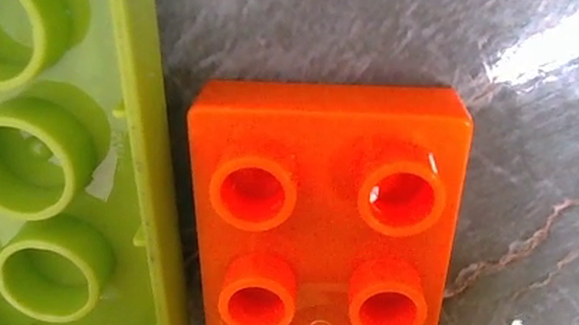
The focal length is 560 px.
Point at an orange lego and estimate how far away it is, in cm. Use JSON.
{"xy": [326, 185], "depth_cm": 6.4}
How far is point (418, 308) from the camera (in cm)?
6.5
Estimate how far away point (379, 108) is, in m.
0.061
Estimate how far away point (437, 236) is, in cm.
6.6
